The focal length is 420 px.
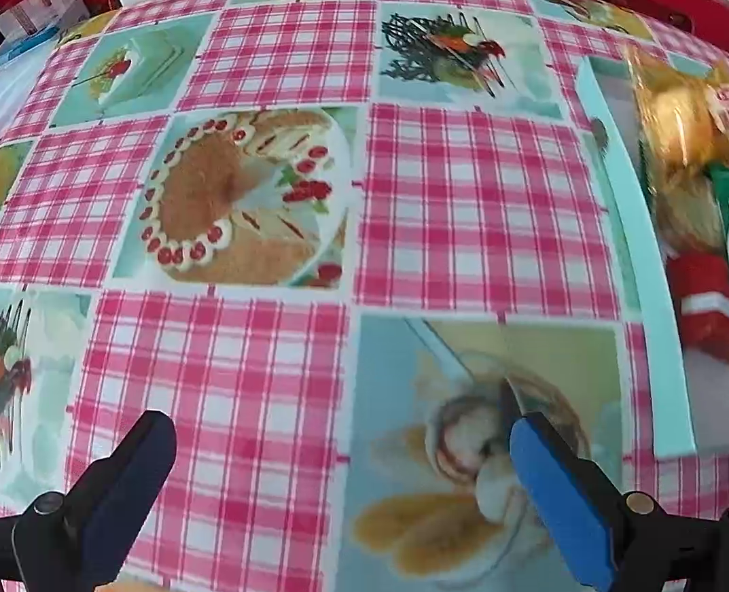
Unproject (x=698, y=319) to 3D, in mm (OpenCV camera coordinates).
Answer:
(147, 10, 139)

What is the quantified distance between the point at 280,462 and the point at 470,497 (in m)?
0.072

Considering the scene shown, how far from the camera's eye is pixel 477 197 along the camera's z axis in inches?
7.49

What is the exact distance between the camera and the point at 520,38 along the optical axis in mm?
243

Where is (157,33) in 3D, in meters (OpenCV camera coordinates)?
(-0.164, -0.215, 0.260)

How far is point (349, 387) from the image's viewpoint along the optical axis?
0.512ft

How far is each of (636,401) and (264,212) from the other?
18.9 centimetres

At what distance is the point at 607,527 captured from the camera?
60 mm

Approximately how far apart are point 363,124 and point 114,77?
0.206 m

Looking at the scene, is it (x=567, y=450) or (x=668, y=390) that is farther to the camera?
(x=668, y=390)

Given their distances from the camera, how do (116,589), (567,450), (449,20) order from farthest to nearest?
(449,20) > (116,589) > (567,450)

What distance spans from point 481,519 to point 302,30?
1.007 feet

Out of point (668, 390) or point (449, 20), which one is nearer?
point (668, 390)

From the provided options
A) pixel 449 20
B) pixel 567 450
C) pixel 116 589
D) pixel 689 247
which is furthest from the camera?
pixel 449 20

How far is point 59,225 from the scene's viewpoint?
0.634 ft

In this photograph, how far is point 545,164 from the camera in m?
0.200

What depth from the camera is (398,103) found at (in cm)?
21.8

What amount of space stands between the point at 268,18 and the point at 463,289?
0.818ft

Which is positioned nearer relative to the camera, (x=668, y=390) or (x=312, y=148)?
(x=668, y=390)

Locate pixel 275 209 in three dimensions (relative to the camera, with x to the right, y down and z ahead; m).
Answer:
(-0.041, -0.041, 0.190)

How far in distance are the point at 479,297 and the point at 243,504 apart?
0.410 feet

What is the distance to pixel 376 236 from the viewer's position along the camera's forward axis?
7.17 inches

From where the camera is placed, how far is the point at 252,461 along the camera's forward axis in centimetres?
14.5
